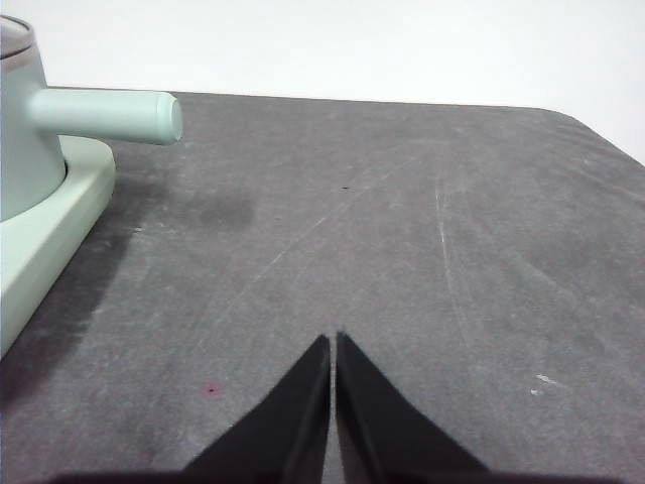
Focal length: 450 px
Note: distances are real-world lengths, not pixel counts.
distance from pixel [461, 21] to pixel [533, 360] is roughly 53.2 centimetres
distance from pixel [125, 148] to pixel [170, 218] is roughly 15.9 centimetres
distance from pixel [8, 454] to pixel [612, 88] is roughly 83.3 centimetres
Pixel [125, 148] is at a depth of 49.2 centimetres.
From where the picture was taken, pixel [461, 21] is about 64.6 centimetres away.
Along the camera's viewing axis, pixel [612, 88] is 70.2 centimetres out.
